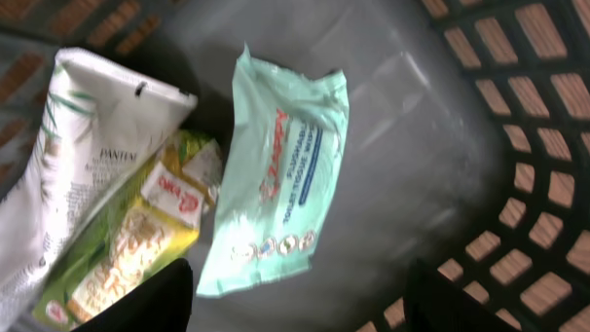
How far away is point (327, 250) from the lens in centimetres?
23.0

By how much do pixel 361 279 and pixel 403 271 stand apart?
32 millimetres

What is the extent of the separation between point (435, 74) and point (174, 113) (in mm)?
160

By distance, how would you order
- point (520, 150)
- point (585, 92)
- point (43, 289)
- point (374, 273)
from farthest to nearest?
point (374, 273) > point (520, 150) > point (43, 289) > point (585, 92)

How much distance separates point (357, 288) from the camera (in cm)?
23.9

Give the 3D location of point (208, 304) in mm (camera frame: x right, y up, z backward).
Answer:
(-63, -101, -230)

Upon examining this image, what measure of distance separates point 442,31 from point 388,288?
177 millimetres

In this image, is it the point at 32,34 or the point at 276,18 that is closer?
the point at 32,34

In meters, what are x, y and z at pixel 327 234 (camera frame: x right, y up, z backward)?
(0.023, -0.049, -0.226)

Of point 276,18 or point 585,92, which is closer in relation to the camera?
point 585,92

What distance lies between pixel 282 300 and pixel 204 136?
0.455ft

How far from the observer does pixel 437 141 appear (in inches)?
8.49

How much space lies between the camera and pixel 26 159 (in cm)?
17.0

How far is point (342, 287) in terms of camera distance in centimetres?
23.8

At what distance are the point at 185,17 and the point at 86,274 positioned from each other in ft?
0.474

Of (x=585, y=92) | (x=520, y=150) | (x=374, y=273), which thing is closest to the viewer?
(x=585, y=92)

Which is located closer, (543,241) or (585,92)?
(585,92)

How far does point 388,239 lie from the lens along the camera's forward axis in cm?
23.2

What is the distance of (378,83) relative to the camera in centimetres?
20.1

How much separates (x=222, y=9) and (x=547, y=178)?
0.211 m

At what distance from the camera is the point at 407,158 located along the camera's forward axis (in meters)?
0.217

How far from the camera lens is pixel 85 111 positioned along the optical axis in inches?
5.22

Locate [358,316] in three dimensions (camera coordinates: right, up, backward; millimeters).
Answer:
(47, -112, -234)
